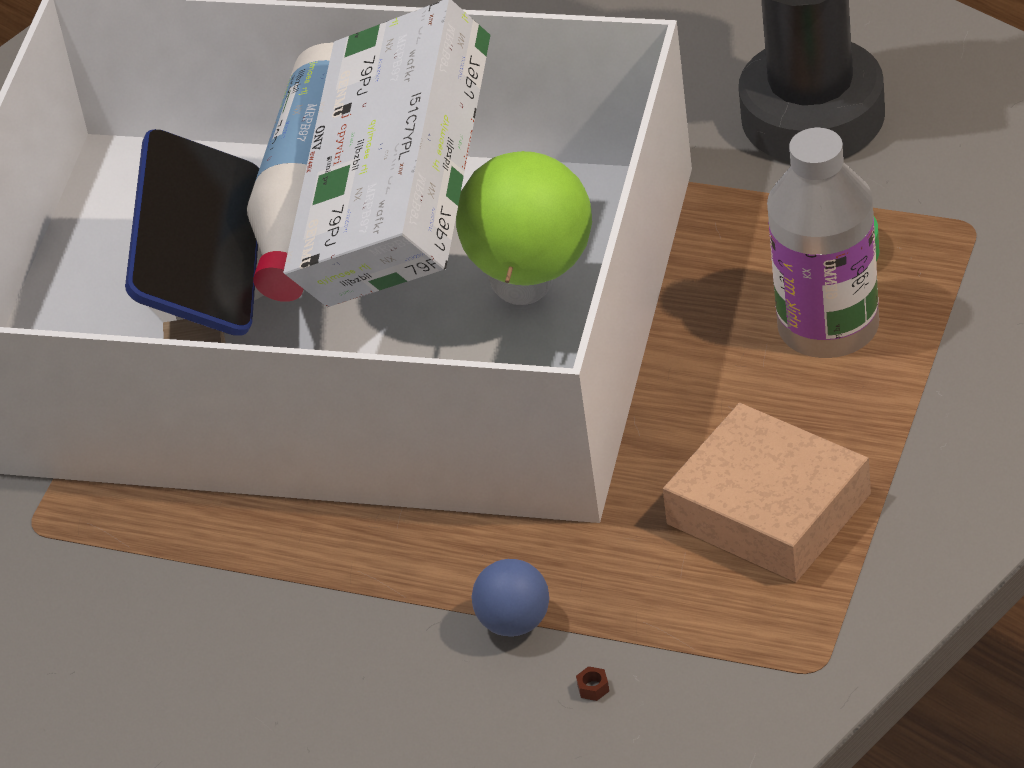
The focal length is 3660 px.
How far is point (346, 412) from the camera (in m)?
2.06
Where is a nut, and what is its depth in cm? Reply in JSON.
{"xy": [591, 677], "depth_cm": 199.4}
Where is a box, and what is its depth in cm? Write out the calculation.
Position in the image: (388, 154)
Opposite edges: (359, 296), (420, 9)
Span in pixels = sqrt((420 - 359)^2 + (296 - 9)^2) = 293 px
Actual span: about 17.7 cm
Distance = focal length * actual span / span in pixels = 3660 * 17.7 / 293 = 221.1 cm
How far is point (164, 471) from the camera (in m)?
2.13
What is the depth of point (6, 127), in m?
2.22
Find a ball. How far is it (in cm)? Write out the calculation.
Position in the image: (510, 597)
Opposite edges: (472, 597), (548, 597)
Span in pixels = 548 - 472 = 76 px
Actual span: about 4.2 cm
Distance = focal length * actual span / span in pixels = 3660 * 4.2 / 76 = 202.3 cm
